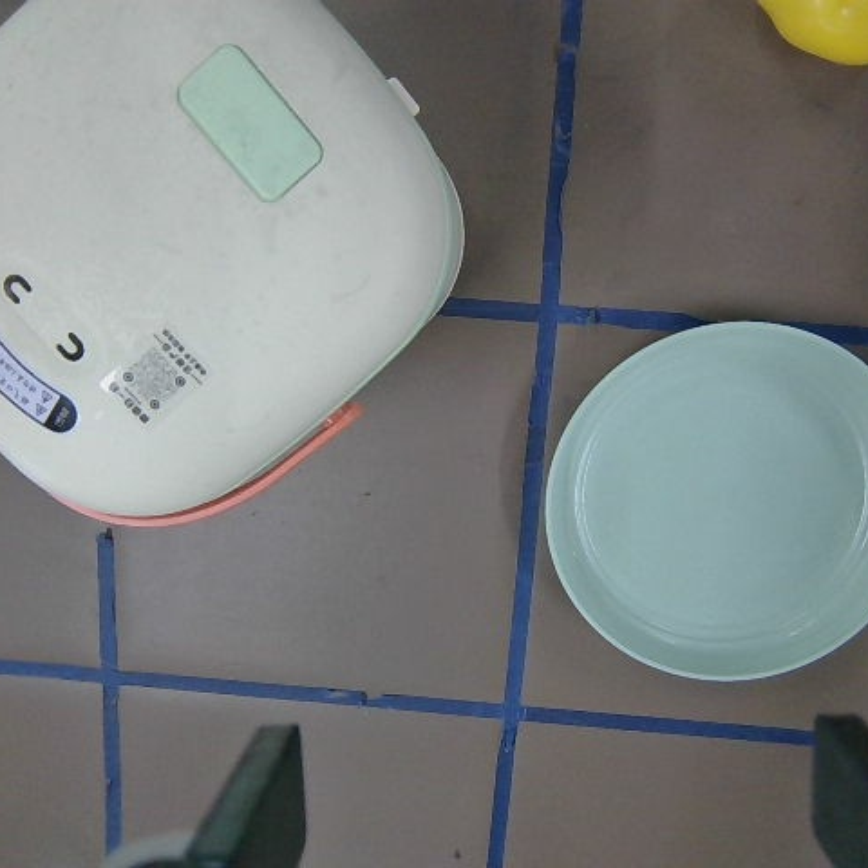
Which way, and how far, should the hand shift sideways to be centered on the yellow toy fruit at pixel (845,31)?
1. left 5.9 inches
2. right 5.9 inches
2
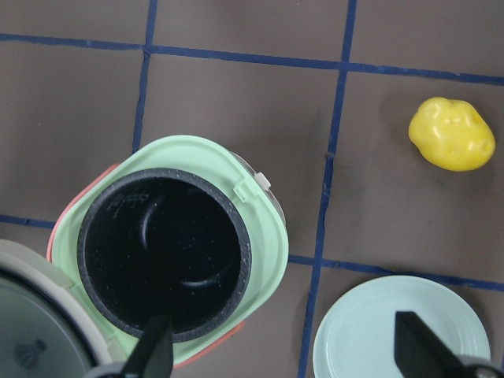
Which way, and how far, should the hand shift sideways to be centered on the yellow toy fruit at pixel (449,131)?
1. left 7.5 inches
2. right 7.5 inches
2
